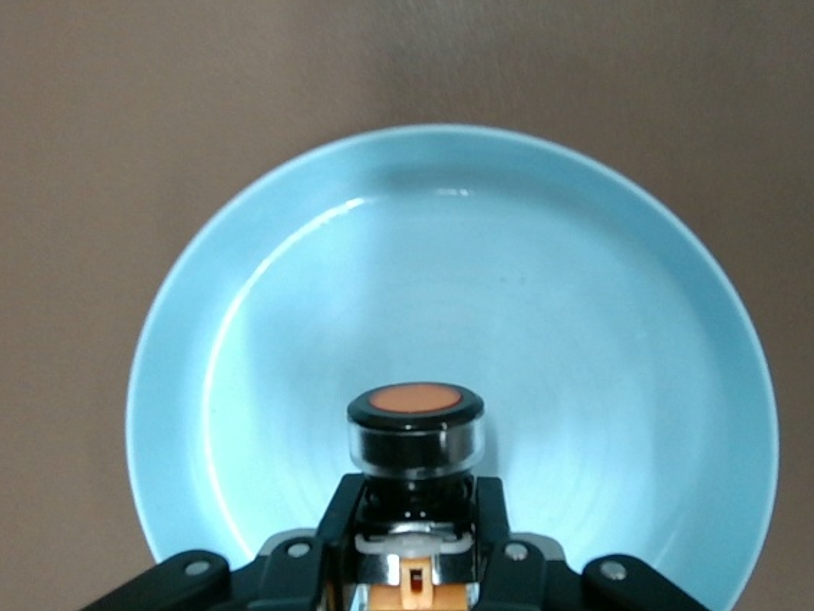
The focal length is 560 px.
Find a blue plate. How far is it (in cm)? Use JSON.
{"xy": [477, 258], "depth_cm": 15.9}
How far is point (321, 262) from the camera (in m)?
0.161
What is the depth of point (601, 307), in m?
0.159
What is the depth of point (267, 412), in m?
0.169
